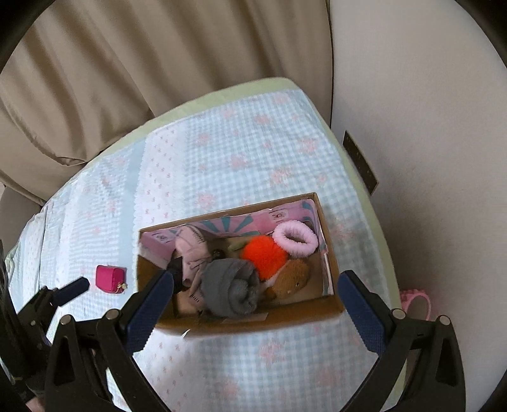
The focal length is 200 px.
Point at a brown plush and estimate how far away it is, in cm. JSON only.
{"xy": [290, 277], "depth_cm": 27.4}
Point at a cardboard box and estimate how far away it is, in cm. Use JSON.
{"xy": [241, 323], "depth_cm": 22.5}
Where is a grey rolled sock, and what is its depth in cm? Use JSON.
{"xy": [230, 287], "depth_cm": 24.4}
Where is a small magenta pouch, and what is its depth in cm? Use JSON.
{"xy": [109, 279], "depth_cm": 36.0}
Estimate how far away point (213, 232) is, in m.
0.333
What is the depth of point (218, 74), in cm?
59.7
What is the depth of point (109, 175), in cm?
56.3
